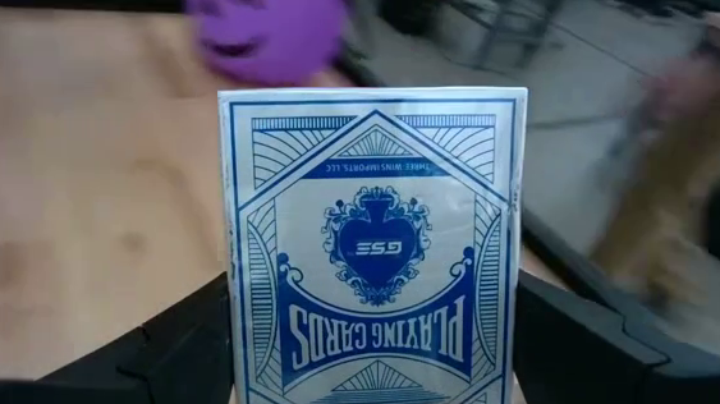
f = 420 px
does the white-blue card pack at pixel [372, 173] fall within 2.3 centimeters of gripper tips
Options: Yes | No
No
